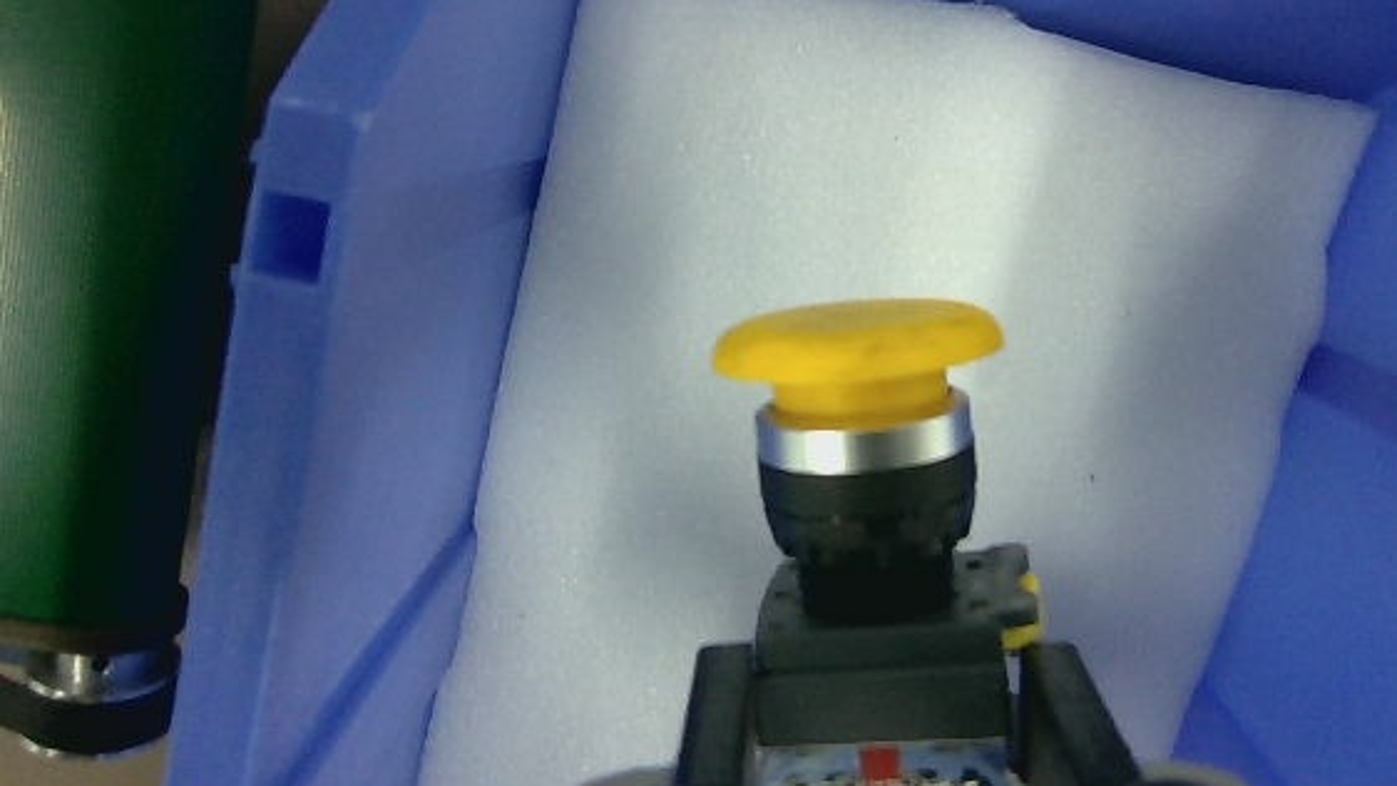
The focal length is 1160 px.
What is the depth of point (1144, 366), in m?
0.258
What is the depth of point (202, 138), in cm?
20.9
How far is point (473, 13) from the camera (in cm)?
17.0
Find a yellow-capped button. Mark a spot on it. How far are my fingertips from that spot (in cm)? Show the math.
Where the fingertips would meet: pixel (885, 712), depth ≈ 16.0 cm
Yellow-capped button: pixel (858, 364), depth ≈ 14.8 cm
Ahead = object depth − fingertip depth = 14.8 − 16.0 = -1.2 cm
Right of the fingertips ≈ -0.4 cm
Down from the fingertips ≈ -4.9 cm
Total distance = √(ahead² + right² + down²) = √((-1.2)² + (-0.4)² + (-4.9)²) = 5.1 cm
